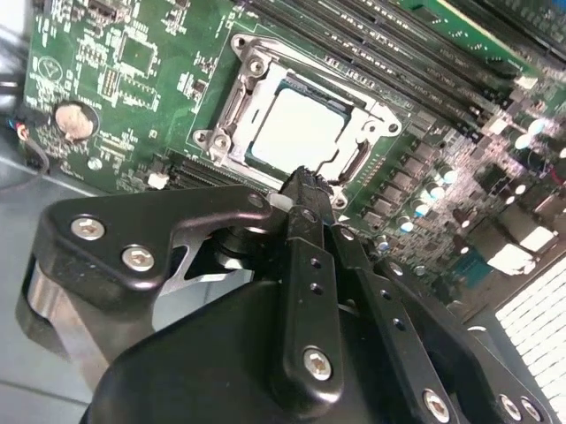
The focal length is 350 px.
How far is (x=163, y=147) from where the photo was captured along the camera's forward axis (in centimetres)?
20.7

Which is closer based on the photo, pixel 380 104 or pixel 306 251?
pixel 306 251

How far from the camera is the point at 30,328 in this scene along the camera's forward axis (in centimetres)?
7.7

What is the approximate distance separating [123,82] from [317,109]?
0.105 m

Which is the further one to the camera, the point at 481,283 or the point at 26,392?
the point at 481,283

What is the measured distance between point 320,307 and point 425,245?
7.41 inches

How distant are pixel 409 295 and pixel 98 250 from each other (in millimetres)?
85

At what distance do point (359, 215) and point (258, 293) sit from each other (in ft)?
0.520

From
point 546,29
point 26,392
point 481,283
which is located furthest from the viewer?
point 481,283

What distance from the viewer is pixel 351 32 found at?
0.170 meters

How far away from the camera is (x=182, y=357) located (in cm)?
6.0

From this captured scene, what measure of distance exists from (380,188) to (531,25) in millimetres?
107

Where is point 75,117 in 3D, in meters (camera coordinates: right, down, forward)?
(-0.113, -0.051, 0.192)

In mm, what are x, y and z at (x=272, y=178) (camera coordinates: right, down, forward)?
(-5, -19, 212)

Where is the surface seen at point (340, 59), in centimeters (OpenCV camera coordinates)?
(3.0, -7.7, 17.7)

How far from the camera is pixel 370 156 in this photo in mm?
207

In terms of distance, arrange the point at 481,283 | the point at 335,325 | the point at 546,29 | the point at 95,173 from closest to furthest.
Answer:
1. the point at 335,325
2. the point at 546,29
3. the point at 95,173
4. the point at 481,283

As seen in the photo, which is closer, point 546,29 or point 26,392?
point 26,392

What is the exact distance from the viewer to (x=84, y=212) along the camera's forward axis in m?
0.073

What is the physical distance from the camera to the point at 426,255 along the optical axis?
247 mm

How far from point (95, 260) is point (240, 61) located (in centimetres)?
14.5

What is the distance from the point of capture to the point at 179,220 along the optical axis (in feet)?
0.280

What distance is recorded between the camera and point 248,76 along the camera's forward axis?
18.0cm
